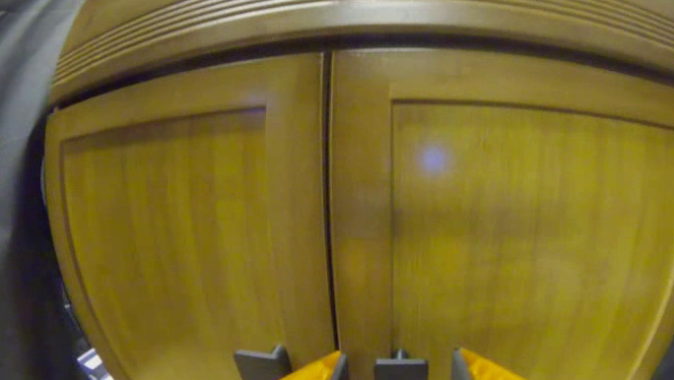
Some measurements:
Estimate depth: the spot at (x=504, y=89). Around 5.6 in
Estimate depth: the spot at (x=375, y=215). Around 6.5 in
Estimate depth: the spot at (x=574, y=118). Around 5.4 in
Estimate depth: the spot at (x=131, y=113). Around 7.3 in
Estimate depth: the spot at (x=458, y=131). Around 6.0 in
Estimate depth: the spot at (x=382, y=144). Around 6.2 in
